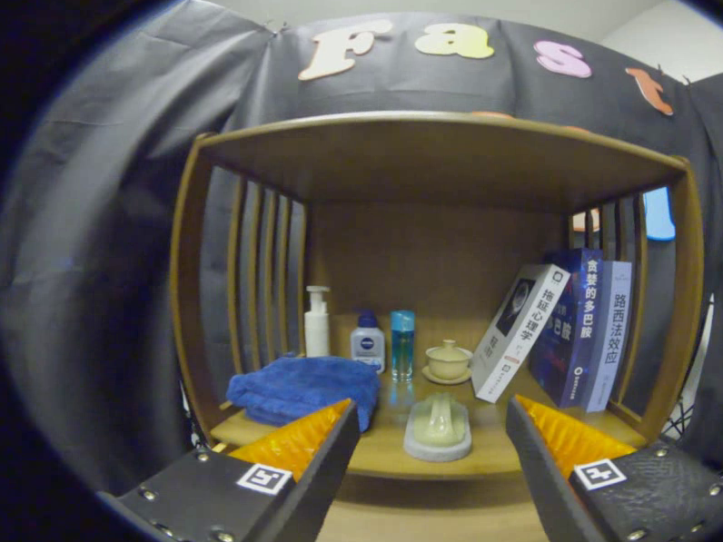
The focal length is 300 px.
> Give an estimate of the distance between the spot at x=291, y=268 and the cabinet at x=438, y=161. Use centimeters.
Estimated: 36.4 centimetres.
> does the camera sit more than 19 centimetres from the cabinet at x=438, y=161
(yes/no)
Yes.
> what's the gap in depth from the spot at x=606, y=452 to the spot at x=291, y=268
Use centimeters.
About 51.9 centimetres further away.
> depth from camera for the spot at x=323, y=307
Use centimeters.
Close to 53.3 centimetres.
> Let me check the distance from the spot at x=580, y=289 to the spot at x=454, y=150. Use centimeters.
~26.0 centimetres
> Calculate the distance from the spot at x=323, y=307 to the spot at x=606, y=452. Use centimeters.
Around 49.9 centimetres.
